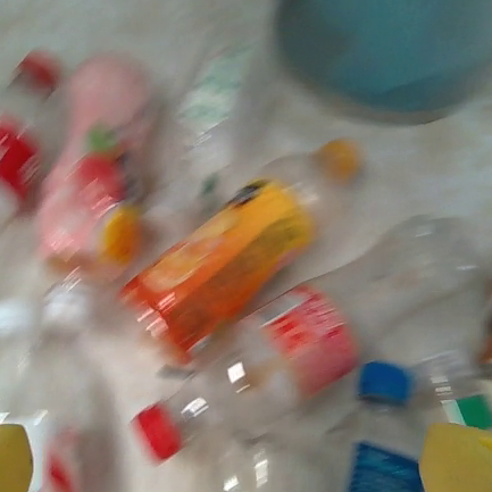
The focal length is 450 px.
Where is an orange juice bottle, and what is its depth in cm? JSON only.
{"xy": [205, 278], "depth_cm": 26.0}
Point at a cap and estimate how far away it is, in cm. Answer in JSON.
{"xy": [153, 420], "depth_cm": 24.0}
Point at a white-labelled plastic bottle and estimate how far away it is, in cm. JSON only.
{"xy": [277, 360], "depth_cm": 24.4}
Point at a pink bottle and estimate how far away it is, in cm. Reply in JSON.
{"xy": [89, 218], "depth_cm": 26.8}
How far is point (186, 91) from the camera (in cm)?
32.8
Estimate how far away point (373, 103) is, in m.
0.384
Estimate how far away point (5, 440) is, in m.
0.083
